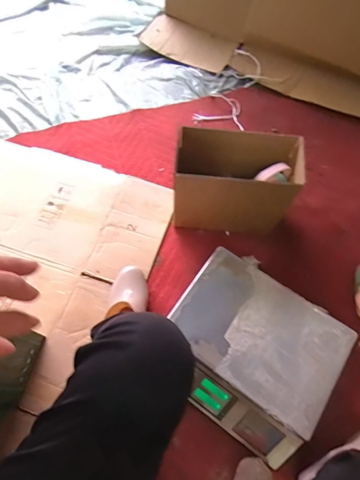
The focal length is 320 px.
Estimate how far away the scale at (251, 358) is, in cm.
66.4
